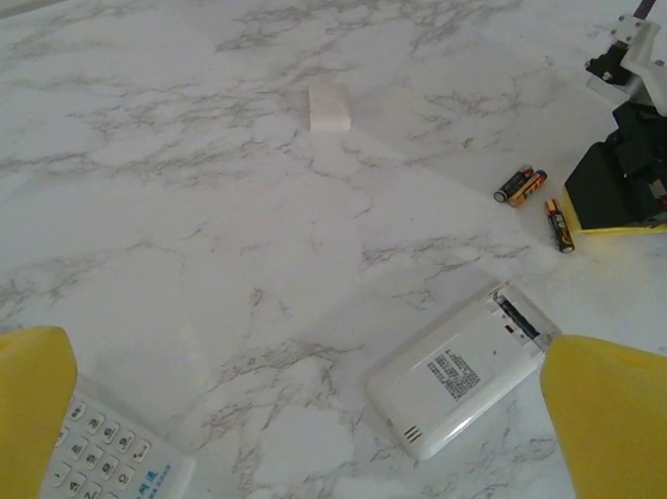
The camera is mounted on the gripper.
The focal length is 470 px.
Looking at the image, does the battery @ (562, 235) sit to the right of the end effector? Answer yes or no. Yes
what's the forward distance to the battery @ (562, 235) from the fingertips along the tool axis 8.9 inches
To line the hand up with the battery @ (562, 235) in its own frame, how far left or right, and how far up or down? Right 7.3 inches, down 4.5 inches
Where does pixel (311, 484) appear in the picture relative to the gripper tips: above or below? Below
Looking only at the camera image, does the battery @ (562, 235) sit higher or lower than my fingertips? Higher
